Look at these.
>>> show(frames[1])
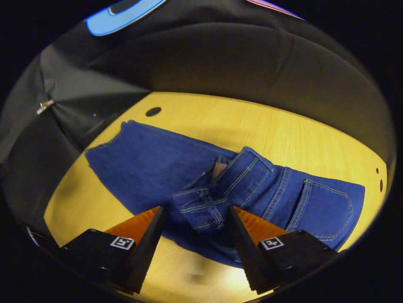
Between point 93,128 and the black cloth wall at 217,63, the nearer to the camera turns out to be the black cloth wall at 217,63.
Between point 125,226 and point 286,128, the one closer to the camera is point 125,226.
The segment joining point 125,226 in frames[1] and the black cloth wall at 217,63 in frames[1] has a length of 36.0 cm.
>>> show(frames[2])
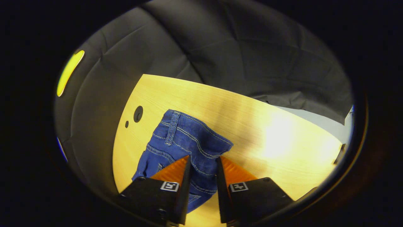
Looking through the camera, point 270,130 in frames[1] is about 27.7 cm away.
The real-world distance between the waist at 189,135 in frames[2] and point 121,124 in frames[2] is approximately 32.0 cm.
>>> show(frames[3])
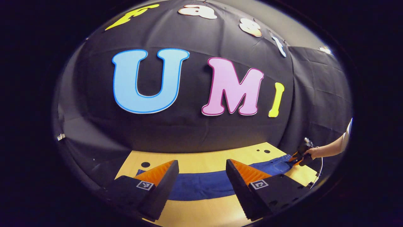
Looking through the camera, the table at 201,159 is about 54.7 cm away.
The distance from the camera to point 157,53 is 31.2 cm.
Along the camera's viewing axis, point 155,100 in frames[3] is 38.4 cm out.
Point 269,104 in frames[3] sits 55.2 cm from the camera.
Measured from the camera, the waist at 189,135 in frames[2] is 15.0 cm away.
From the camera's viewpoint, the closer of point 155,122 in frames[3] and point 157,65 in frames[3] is point 157,65 in frames[3].
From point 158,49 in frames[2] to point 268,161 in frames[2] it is 49.2 cm.
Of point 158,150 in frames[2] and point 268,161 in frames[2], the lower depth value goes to point 268,161 in frames[2].
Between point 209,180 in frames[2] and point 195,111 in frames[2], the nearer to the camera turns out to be point 209,180 in frames[2].
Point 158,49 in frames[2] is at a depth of 29.4 cm.
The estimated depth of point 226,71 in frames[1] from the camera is 26.5 cm.
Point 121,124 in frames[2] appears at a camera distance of 29.2 cm.
